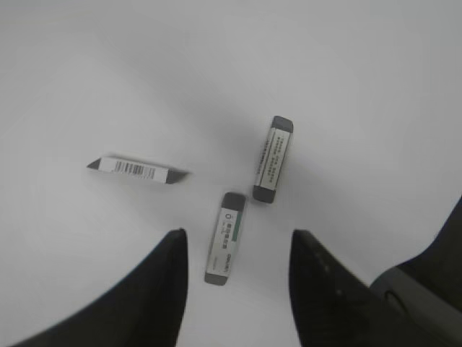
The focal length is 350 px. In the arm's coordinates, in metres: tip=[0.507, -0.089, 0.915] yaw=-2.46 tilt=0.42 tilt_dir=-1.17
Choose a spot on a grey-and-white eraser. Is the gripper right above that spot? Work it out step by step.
Grey-and-white eraser: pixel (281, 129)
Going straight down, the gripper lands at: (212, 216)
Offset right in the picture ≈ 0.052 m
Offset up in the picture ≈ 0.064 m
Picture right, in the arm's axes = (cos(yaw), sin(yaw)) = (cos(-2.46), sin(-2.46)) = (-0.777, -0.630)
Picture up, in the arm's axes = (-sin(yaw), cos(yaw)) = (0.630, -0.777)
Move = offset right * picture right + offset up * picture up = 0.052 * (-0.777, -0.630) + 0.064 * (0.630, -0.777) = (0.000, -0.082) m
Target = tip + move = (0.507, -0.089) + (0.000, -0.082) = (0.507, -0.171) m
Distance to move = sqrt(0.000^2 + (-0.082)^2) = 0.082 m
Lined up (within 0.02 m)? 0.082 >= 0.02, so no
